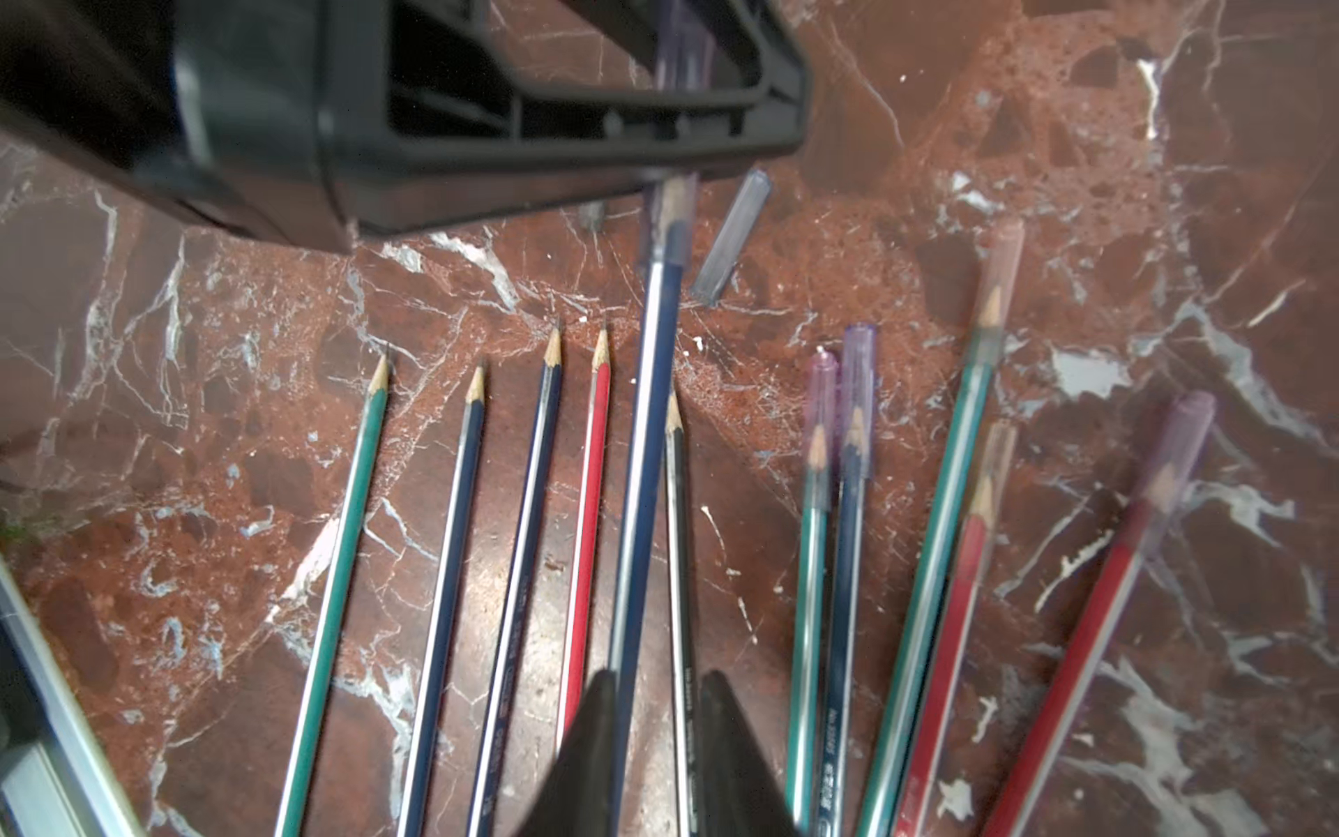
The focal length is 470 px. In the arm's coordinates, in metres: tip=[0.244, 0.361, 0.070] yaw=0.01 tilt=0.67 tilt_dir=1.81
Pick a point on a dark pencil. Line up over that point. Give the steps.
Dark pencil: pixel (546, 411)
Going straight down, the gripper lands at: (690, 628)
Gap right in the image ≈ -0.050 m
Gap up in the image ≈ 0.067 m
Image right, in the arm's axes = (cos(yaw), sin(yaw)) = (cos(0.01), sin(0.01)) = (1.000, 0.010)
Image up, in the arm's axes = (-sin(yaw), cos(yaw)) = (-0.010, 1.000)
Move = gap right × image right + gap up × image up = -0.050 × (1.000, 0.010) + 0.067 × (-0.010, 1.000) = (-0.051, 0.067) m
Target = tip + move = (0.244, 0.361) + (-0.051, 0.067) = (0.193, 0.428) m
Length of the move = √((-0.051)² + 0.067²) = 0.084 m
Lined up before moving (within 0.02 m)? 0.084 ≥ 0.02, so no
